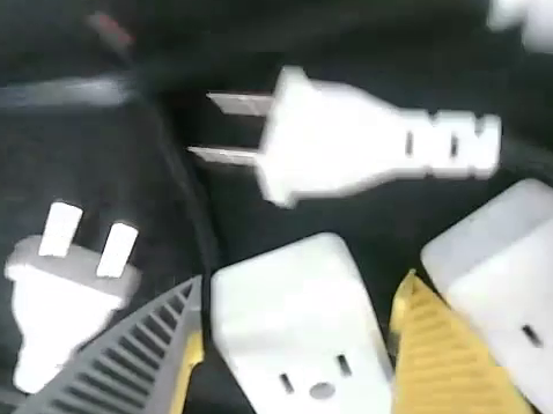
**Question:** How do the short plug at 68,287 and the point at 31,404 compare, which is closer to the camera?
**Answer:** That's the point at 31,404.

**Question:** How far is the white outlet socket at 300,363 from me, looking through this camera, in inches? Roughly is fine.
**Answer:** Around 4 in.

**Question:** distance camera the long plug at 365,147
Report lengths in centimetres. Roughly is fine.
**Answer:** It's roughly 10 cm from the lens.

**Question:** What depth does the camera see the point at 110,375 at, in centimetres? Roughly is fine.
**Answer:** 9 cm.

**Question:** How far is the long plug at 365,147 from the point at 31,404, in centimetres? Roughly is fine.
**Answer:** Best guess: 7 cm.

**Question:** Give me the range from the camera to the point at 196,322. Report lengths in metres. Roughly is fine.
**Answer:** 0.11 m or so.

